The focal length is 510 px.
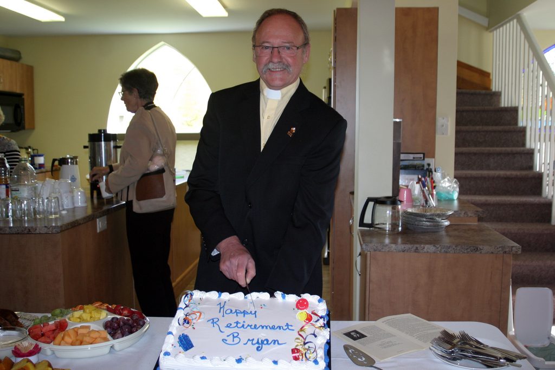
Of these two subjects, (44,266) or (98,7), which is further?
(98,7)

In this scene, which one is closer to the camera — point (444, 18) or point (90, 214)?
point (90, 214)

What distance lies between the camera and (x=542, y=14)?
19.5ft

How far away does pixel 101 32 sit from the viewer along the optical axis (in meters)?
7.39

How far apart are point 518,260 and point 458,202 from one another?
0.98 meters

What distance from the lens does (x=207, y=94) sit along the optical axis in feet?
25.7

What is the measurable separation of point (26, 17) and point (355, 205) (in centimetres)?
543

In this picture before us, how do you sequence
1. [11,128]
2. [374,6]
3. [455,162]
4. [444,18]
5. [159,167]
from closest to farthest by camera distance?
[374,6] → [159,167] → [444,18] → [455,162] → [11,128]

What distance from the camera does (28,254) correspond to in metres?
2.56

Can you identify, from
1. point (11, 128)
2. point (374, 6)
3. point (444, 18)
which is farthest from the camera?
point (11, 128)

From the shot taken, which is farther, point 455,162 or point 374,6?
point 455,162

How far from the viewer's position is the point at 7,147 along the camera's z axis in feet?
12.0

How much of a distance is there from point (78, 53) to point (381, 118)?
6491mm

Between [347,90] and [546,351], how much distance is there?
2.37m

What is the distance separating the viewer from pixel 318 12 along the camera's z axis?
20.1ft

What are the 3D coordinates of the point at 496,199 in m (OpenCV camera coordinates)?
(2.07, 0.13, 4.79)

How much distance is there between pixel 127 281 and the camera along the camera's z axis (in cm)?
343

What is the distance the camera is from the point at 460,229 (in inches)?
98.8

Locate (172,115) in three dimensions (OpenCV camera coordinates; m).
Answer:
(-1.66, -1.10, 8.00)

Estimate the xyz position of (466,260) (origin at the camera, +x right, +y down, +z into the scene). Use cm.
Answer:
(80, 32, 215)

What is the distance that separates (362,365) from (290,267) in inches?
16.3

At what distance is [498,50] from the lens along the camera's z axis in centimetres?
609

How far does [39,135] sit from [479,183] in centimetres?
639
